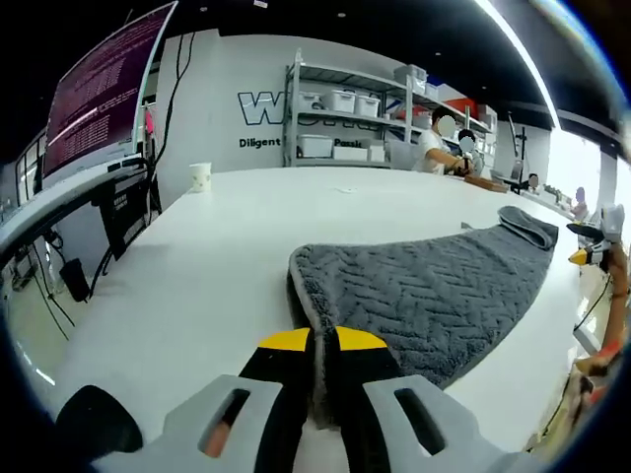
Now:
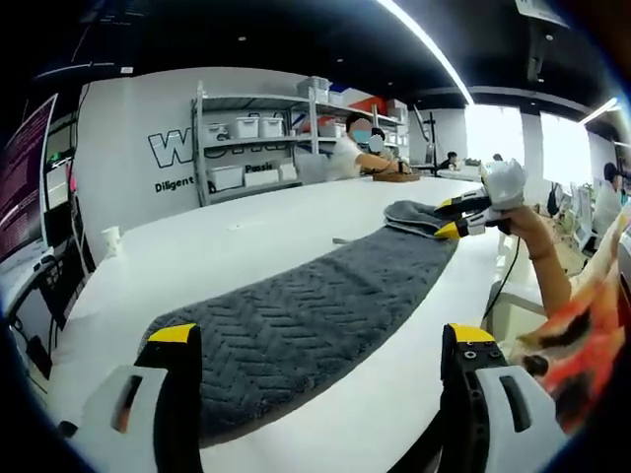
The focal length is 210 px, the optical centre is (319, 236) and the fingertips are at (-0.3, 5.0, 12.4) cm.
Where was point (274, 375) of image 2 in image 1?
[466, 327]
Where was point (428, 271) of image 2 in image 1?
[542, 270]
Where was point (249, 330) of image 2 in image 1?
[428, 283]
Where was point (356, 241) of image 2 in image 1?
[481, 230]
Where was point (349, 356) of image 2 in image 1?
[512, 317]
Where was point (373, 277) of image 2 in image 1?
[509, 261]
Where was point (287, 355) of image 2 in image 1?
[470, 309]
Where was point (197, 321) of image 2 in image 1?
[361, 265]
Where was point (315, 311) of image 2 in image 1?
[479, 278]
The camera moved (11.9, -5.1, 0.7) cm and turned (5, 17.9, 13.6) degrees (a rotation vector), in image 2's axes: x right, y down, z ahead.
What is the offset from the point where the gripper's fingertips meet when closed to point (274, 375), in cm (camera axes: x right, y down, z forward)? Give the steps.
Same point in image 1: (466, 327)
Lens distortion: too large to triangulate
Depth by eye ≈ 13.1 cm
Right of the camera ≈ -3.4 cm
Down from the camera ≈ 10.6 cm
Offset = (right, down, depth) − fingertips = (-3.4, 10.6, 13.1) − (-0.3, 5.0, 12.4) = (-3.1, 5.6, 0.7) cm
Between the fingers? no
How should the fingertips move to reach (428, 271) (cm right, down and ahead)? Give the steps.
Same point in image 1: (542, 270)
Lens distortion: too large to triangulate
Depth by eye ≈ 25.4 cm
Right of the camera ≈ 14.7 cm
Down from the camera ≈ 4.8 cm
Offset = (right, down, depth) − fingertips = (14.7, 4.8, 25.4) − (-0.3, 5.0, 12.4) = (15.0, -0.2, 13.0) cm
Between the fingers? no
